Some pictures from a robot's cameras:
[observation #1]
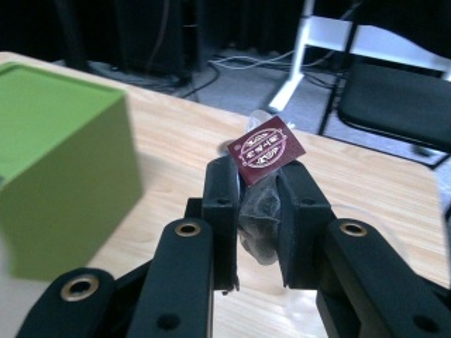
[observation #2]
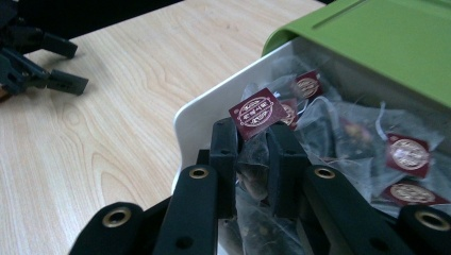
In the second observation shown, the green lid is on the right.
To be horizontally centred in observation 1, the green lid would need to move right.
